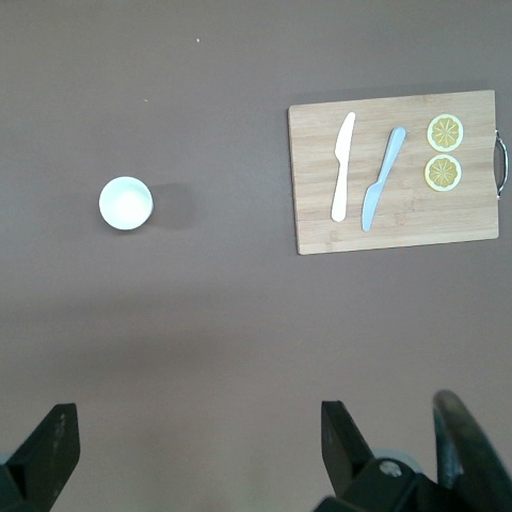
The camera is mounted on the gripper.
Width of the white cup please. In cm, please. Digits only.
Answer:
7.6
